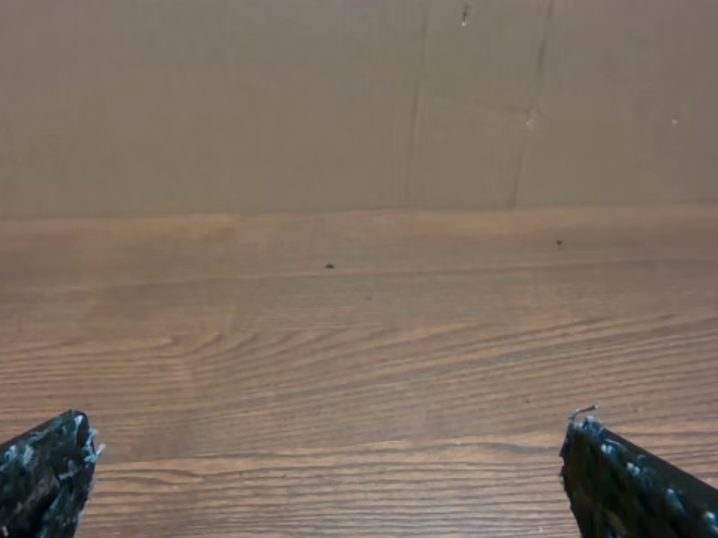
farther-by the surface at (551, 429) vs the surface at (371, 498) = 0.050 metres
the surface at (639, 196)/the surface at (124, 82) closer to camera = the surface at (124, 82)
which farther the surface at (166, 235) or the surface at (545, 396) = the surface at (166, 235)
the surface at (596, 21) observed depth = 0.562 metres
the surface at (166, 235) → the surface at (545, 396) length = 0.422 metres
